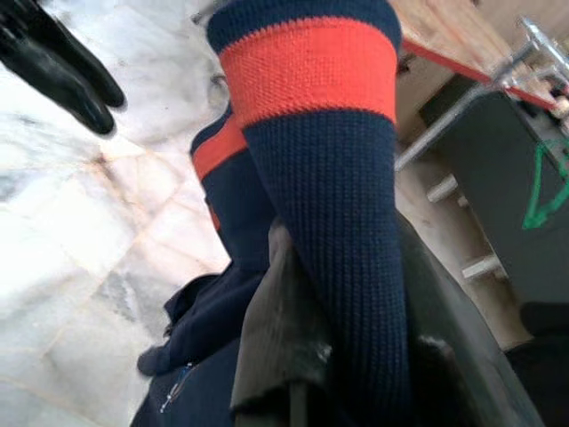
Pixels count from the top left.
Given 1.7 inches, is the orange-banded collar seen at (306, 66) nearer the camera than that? no
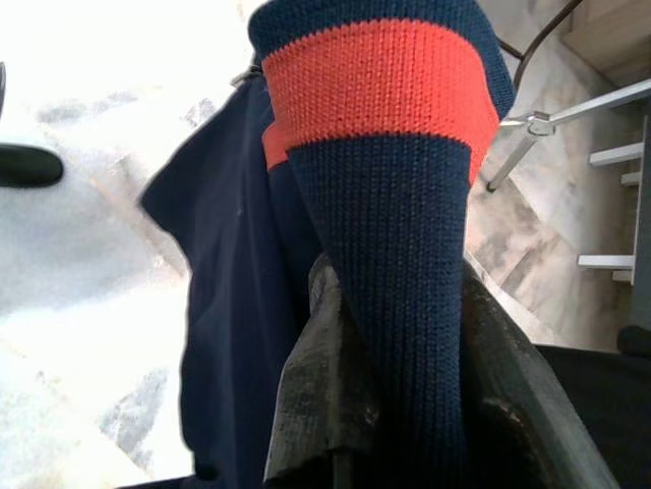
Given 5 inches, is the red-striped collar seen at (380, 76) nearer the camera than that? yes
